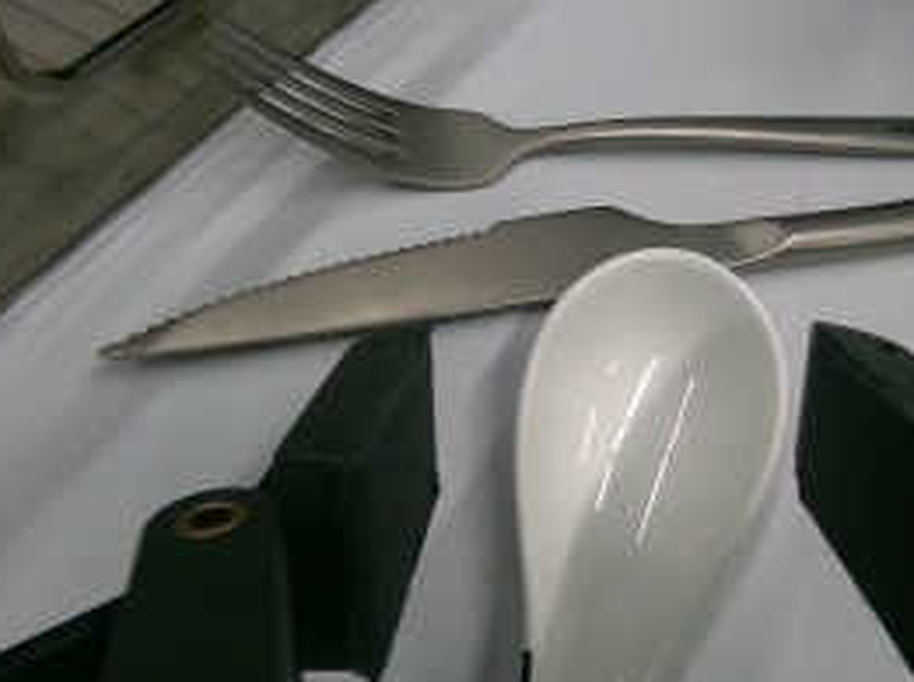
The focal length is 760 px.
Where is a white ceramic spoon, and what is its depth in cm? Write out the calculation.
Position in the image: (653, 438)
Edges: (516, 500), (761, 500)
Size in the image = 761 - 516 = 245 px
Real size ≈ 3.8 cm
Distance = focal length × real size / size in the image = 760 × 3.8 / 245 = 11.8 cm
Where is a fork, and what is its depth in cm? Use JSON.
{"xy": [600, 134], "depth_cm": 17.1}
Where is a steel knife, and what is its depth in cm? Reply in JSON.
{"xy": [513, 264], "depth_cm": 14.8}
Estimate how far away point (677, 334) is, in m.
0.116
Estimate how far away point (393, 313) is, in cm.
13.9
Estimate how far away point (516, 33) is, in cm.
19.0
